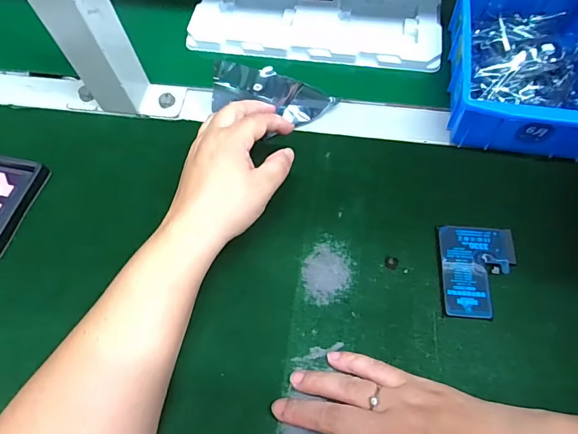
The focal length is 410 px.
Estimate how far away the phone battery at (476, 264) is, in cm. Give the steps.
Edges: (476, 228), (476, 319)
Physical size ≈ 7.3 cm
Apparent size = 319 − 228 = 91 px
Distance = focal length × physical size / apparent size = 410 × 7.3 / 91 = 32.9 cm
